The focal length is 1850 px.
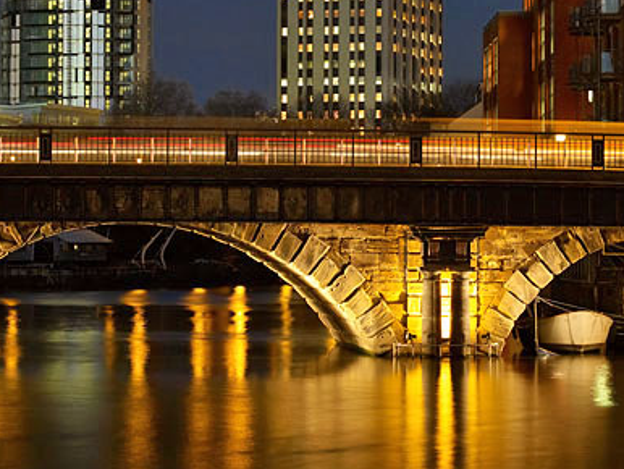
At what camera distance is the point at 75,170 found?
188 feet

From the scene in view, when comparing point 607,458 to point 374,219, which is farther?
point 374,219

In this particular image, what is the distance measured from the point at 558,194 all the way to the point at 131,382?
48.4 feet

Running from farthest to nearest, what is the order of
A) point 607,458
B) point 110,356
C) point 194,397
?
point 110,356, point 194,397, point 607,458

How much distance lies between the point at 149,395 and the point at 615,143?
729 inches

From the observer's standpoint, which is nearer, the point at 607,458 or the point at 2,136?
the point at 607,458

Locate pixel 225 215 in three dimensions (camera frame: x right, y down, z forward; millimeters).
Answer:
(-2699, -582, 57802)

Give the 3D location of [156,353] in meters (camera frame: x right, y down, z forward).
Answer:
(-5.81, 4.42, 69.18)

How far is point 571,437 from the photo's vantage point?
4459 centimetres

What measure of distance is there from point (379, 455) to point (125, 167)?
18.3 metres

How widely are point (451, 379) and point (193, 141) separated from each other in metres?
11.8

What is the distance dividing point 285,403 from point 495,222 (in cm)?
1058

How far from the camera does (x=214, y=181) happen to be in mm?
57718

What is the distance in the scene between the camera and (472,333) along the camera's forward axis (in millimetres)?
58369

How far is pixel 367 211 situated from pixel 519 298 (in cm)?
571

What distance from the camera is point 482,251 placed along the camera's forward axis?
5875 centimetres

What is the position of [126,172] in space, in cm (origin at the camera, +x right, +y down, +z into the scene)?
(-573, -193, 5735)

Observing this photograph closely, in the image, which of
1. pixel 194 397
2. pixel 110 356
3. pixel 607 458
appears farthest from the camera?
pixel 110 356

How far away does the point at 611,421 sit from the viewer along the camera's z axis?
156 ft

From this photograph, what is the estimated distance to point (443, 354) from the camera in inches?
2283

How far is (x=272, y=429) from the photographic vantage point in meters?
46.3

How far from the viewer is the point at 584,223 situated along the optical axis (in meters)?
58.8
